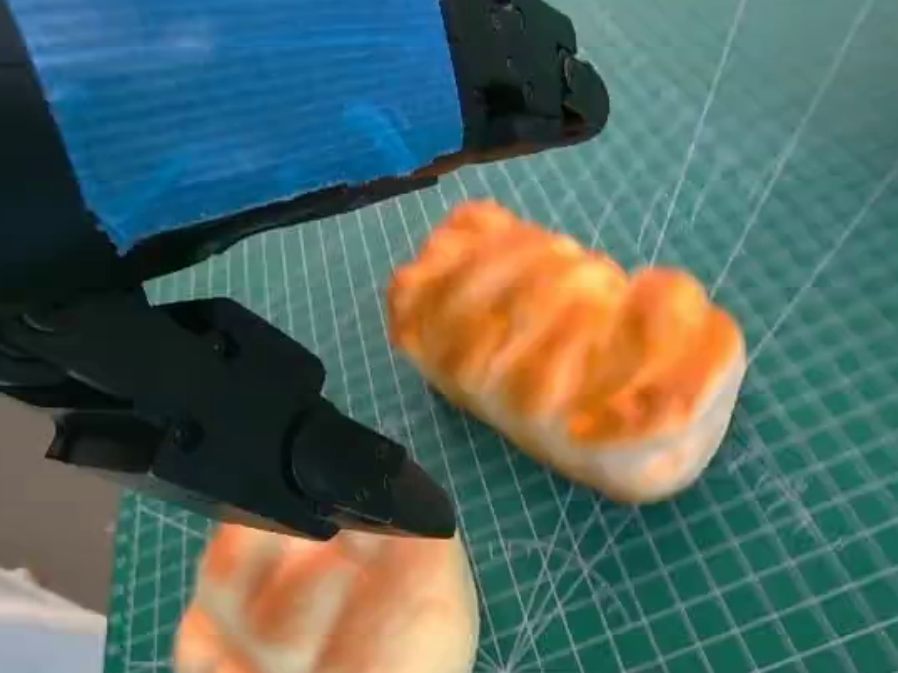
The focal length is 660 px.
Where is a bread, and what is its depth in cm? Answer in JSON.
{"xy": [341, 640], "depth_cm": 14.4}
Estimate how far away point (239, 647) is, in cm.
14.7
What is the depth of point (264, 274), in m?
0.291
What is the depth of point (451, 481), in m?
0.205
